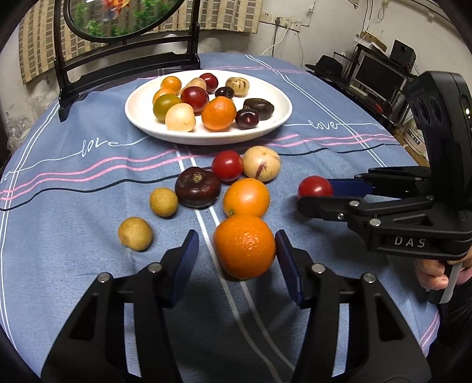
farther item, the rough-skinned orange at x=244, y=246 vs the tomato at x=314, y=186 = tomato
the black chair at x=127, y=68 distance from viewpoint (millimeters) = 303
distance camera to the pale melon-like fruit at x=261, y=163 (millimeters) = 171
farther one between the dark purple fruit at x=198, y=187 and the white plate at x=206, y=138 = white plate
